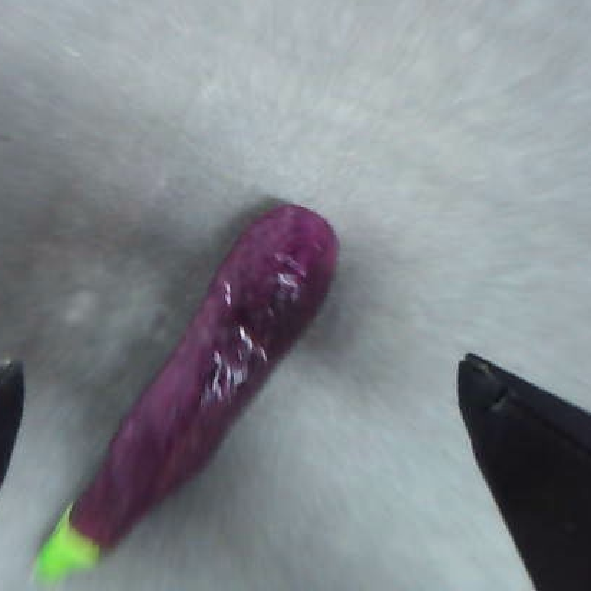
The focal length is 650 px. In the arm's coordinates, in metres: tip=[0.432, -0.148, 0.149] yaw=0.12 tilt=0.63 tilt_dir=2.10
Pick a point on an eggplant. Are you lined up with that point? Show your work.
Eggplant: pixel (225, 367)
Spot straight below the gripper: (340, 384)
Offset right in the image ≈ -0.038 m
Offset up in the image ≈ 0.006 m
Image right, in the arm's axes = (cos(yaw), sin(yaw)) = (cos(0.12), sin(0.12)) = (0.993, 0.120)
Image up, in the arm's axes = (-sin(yaw), cos(yaw)) = (-0.120, 0.993)
Move = offset right * image right + offset up * image up = -0.038 * (0.993, 0.120) + 0.006 * (-0.120, 0.993) = (-0.038, 0.001) m
New position = tip + move = (0.432, -0.148) + (-0.038, 0.001) = (0.394, -0.147) m
Distance to move = sqrt((-0.038)^2 + 0.001^2) = 0.038 m
Lined up (within 0.02 m)? 0.038 >= 0.02, so no
